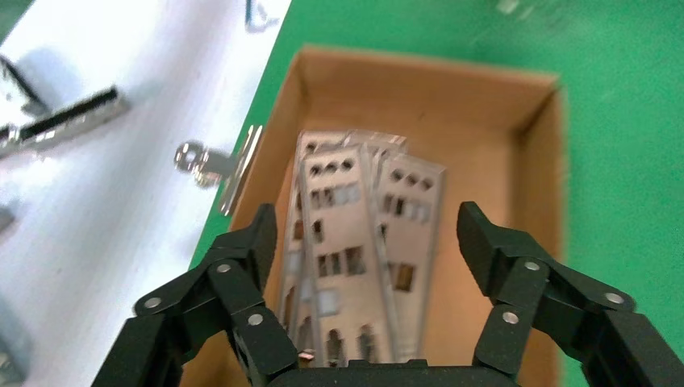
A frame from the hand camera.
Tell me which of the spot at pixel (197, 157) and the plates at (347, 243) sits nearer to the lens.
The plates at (347, 243)
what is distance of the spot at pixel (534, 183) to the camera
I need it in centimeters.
Approx. 22.8 centimeters
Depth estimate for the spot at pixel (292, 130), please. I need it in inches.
Approx. 10.6 inches
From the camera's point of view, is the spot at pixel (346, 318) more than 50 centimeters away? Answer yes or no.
No
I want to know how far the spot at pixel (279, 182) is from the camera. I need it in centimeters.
Approx. 26.2 centimeters
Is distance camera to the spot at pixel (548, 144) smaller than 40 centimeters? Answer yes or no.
Yes
